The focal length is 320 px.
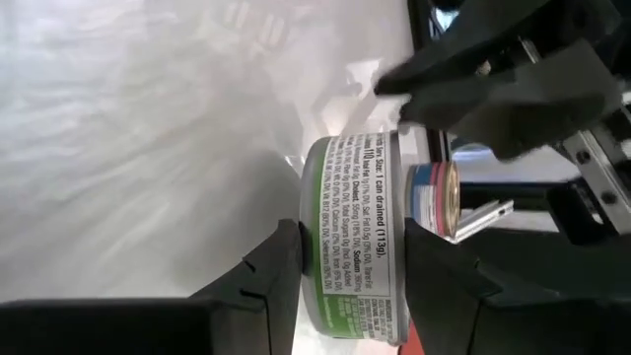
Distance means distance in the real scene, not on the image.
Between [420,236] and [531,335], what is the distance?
44 millimetres

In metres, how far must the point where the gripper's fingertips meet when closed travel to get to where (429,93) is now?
0.07

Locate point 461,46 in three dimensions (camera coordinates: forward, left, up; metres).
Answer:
(0.129, -0.059, 0.054)

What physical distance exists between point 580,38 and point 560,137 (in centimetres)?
4.2

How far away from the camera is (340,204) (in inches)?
4.00

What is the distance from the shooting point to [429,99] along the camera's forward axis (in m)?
0.13

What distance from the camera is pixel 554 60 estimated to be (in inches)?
4.99

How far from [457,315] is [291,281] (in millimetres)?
39

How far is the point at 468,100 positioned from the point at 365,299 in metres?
0.08

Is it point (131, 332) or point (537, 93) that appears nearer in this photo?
point (131, 332)

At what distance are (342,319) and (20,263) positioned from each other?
8.4 cm

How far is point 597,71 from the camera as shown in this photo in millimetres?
123

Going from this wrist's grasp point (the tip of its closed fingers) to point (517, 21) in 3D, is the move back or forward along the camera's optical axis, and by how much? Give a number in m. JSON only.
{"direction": "forward", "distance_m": 0.023}

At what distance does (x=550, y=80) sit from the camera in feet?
0.41

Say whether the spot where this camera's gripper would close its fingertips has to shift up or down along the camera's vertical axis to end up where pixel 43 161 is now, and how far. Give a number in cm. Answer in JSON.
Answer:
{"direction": "up", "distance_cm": 2.3}

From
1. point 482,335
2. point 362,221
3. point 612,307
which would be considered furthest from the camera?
point 362,221

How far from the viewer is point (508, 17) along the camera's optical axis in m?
0.13

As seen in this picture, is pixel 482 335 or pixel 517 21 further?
pixel 517 21

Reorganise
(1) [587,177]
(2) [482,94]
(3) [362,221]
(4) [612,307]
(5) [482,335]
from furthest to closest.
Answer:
(1) [587,177], (2) [482,94], (3) [362,221], (5) [482,335], (4) [612,307]

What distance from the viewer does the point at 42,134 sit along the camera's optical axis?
0.235 ft

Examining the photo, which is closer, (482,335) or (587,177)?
(482,335)

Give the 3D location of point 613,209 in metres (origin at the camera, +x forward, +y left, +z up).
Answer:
(0.157, -0.146, -0.014)

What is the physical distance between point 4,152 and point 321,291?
0.280 ft

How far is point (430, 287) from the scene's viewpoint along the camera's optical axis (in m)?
0.08

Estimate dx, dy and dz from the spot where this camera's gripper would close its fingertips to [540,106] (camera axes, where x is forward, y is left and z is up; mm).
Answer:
(24, -84, 50)

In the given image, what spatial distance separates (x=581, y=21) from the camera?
5.35 inches

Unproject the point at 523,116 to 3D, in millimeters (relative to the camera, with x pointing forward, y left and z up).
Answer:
(142, -92, 29)
